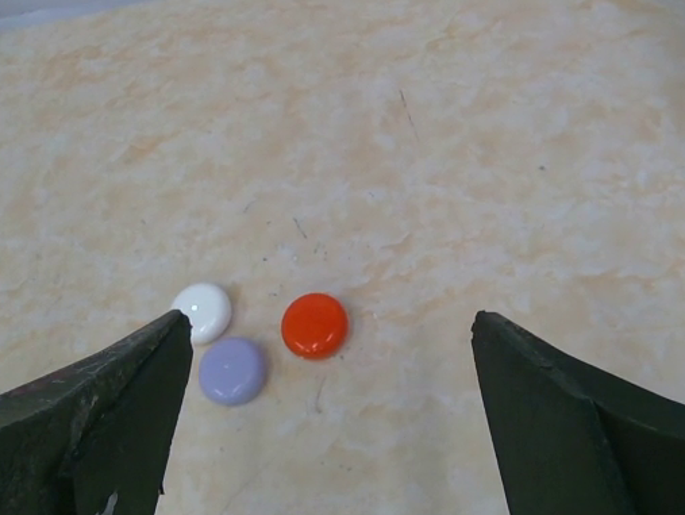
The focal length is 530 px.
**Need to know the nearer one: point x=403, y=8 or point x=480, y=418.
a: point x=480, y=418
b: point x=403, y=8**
a

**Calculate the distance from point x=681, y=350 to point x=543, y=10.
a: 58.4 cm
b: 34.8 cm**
b

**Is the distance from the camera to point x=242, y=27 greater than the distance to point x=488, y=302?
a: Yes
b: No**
a

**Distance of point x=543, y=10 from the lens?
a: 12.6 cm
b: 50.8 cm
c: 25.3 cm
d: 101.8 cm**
b

